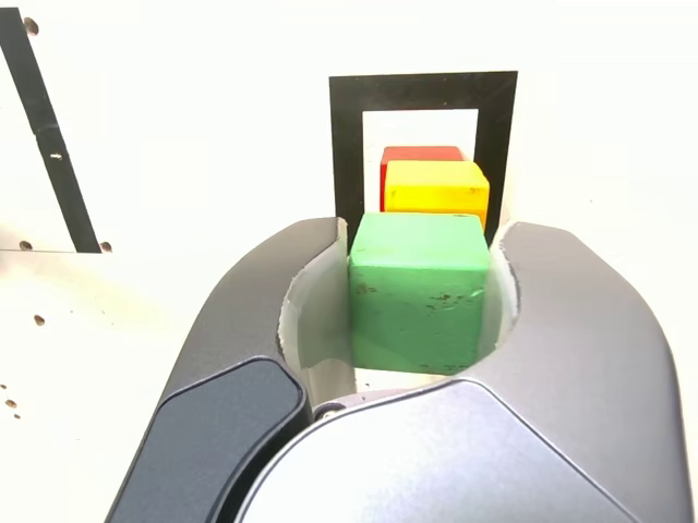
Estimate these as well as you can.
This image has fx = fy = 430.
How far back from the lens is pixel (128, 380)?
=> roughly 354 mm
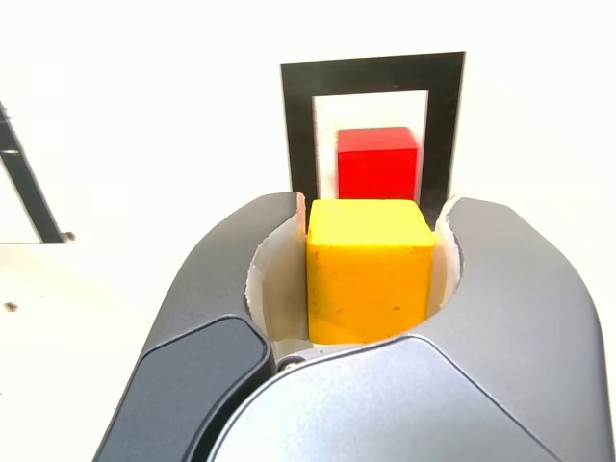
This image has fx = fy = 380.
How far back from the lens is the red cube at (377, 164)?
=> roughly 185 mm
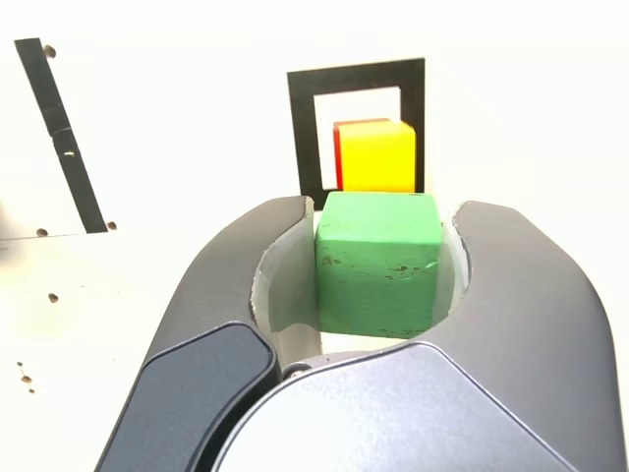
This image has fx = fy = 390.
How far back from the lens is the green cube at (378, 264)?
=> roughly 113 mm
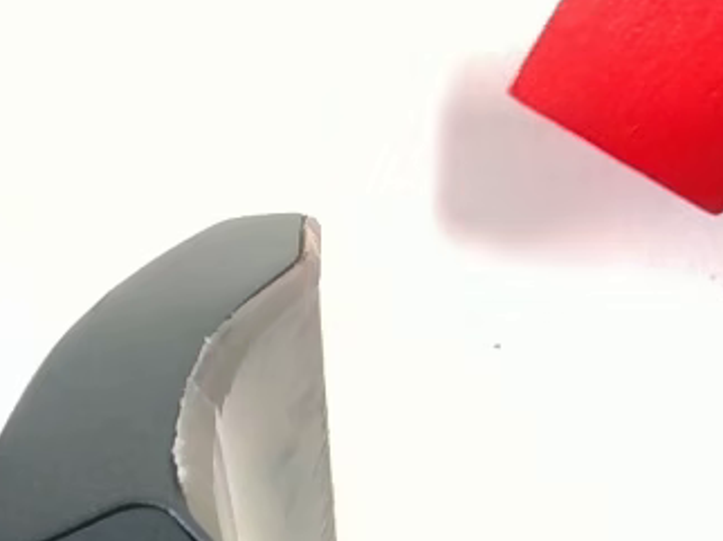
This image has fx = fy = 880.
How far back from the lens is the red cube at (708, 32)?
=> roughly 133 mm
